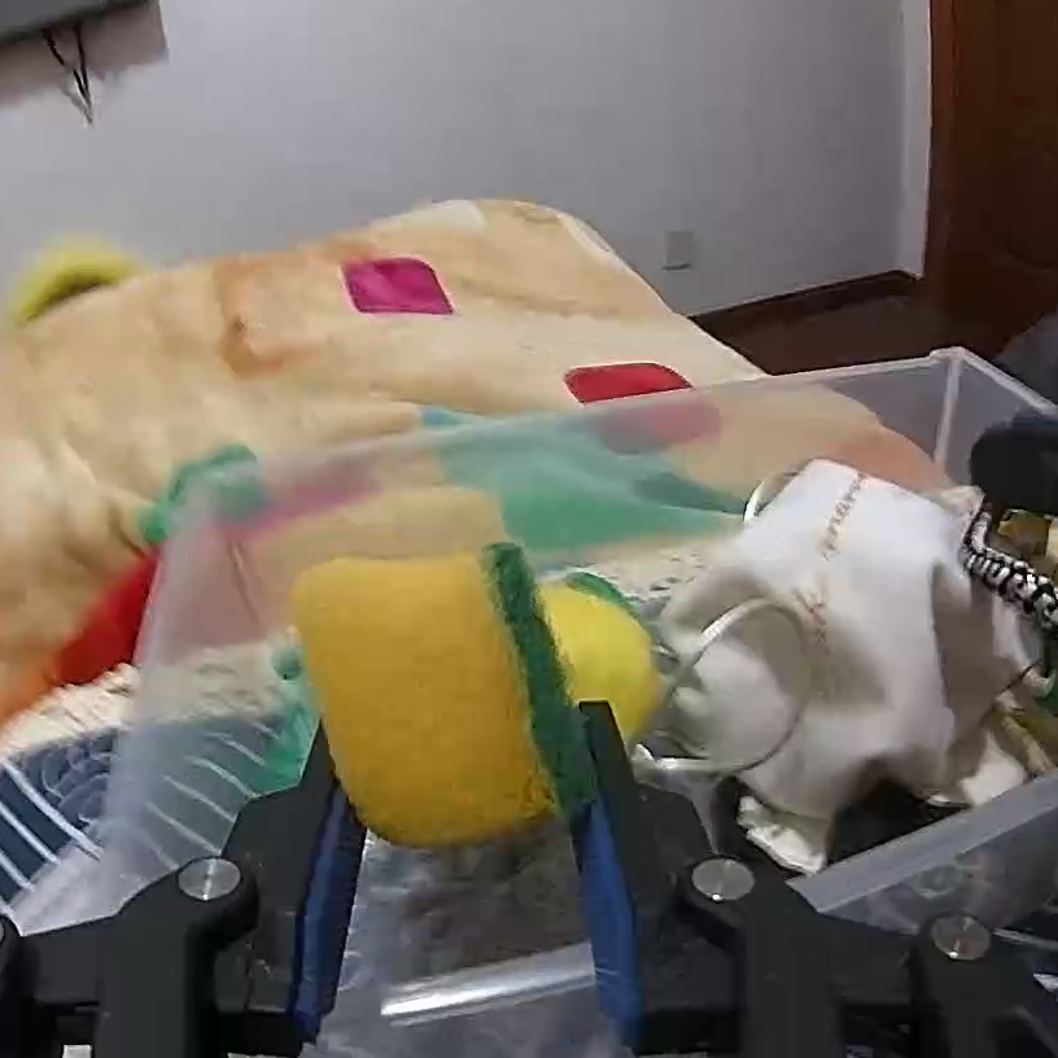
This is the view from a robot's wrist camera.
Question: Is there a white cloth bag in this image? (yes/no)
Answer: yes

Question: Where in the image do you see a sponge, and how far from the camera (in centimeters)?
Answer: (423, 691), 10.1 cm

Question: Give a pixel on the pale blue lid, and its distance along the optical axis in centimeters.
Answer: This photo doesn't show any pale blue lid.

